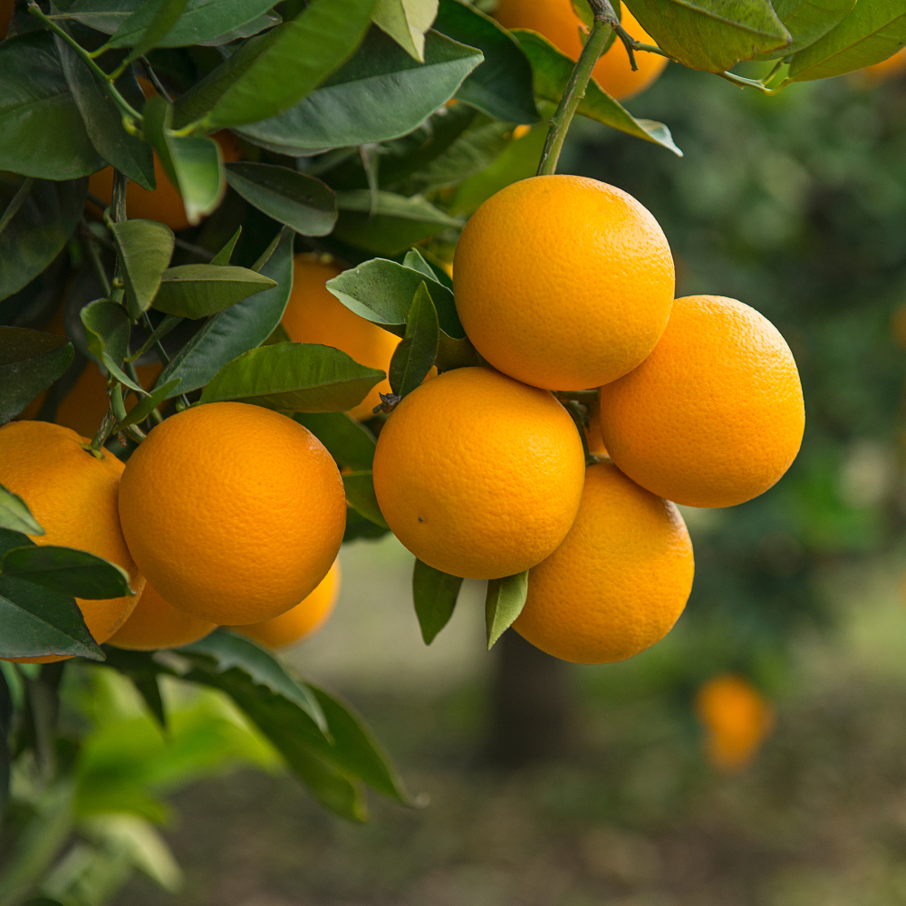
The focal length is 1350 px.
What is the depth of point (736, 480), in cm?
48.1
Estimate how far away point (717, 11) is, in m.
0.45
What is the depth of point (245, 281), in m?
0.45
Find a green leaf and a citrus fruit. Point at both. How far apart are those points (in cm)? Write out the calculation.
Green leaf: pixel (370, 97), depth ≈ 46.3 cm
Citrus fruit: pixel (232, 511), depth ≈ 45.8 cm
Difference across the image ≈ 14.9 cm
Depth difference = 46.3 - 45.8 = 0.5 cm
Distance = sqrt(difference across the image^2 + depth difference^2) = sqrt(14.9^2 + 0.5^2) = 14.9 cm
